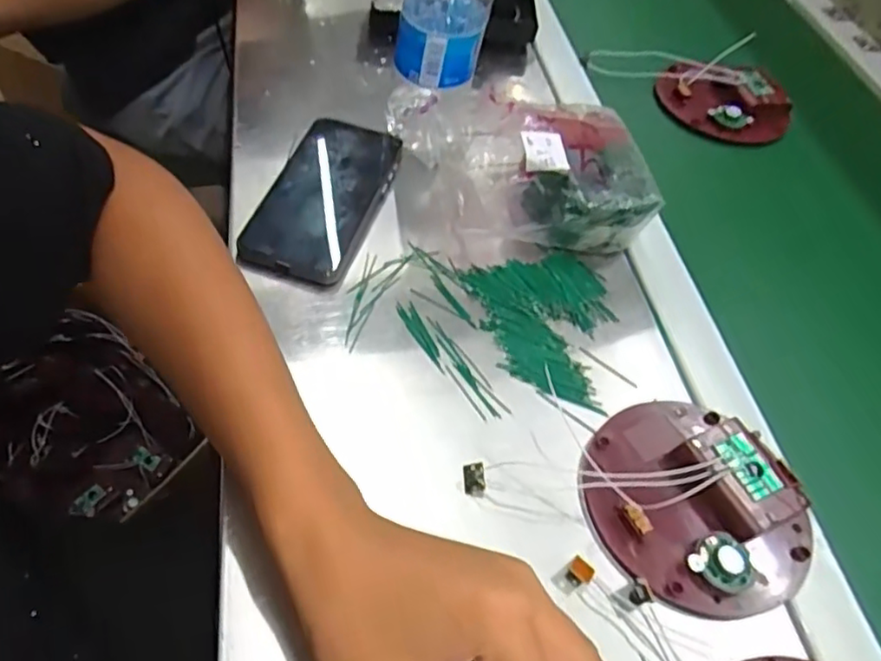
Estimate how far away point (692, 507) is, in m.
0.330
